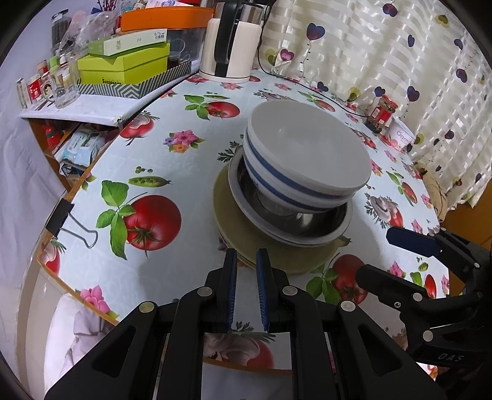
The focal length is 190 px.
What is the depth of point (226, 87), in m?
0.392
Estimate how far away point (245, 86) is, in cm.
41.8
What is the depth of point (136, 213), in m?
0.186
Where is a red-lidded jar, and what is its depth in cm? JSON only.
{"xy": [381, 114], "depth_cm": 42.9}
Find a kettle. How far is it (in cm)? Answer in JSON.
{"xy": [236, 64], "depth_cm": 37.4}
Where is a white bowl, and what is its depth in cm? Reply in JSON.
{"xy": [282, 190], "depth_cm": 12.7}
